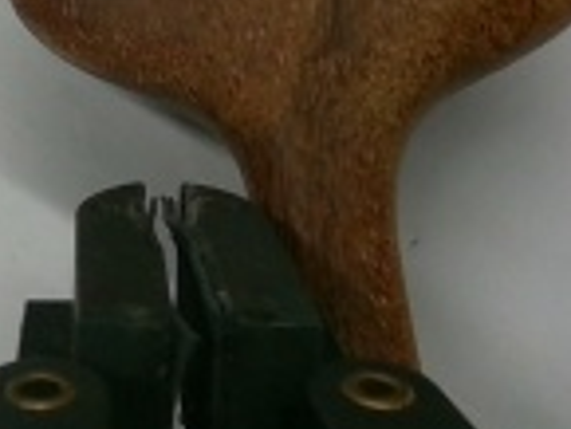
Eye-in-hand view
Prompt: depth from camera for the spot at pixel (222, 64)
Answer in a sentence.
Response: It's roughly 4.0 inches from the lens.

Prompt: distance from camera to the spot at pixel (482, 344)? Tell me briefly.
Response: Approximately 5.1 inches.

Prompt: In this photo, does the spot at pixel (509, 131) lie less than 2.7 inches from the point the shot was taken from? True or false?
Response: False

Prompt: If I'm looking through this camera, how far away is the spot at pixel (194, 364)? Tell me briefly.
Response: Close to 3.2 inches.

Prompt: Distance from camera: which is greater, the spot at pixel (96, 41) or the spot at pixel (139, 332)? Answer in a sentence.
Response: I think the spot at pixel (96, 41).

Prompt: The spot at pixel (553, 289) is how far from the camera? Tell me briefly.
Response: Around 5.2 inches.

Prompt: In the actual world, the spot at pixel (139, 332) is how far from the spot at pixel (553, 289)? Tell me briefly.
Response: Looks like 3.1 inches.

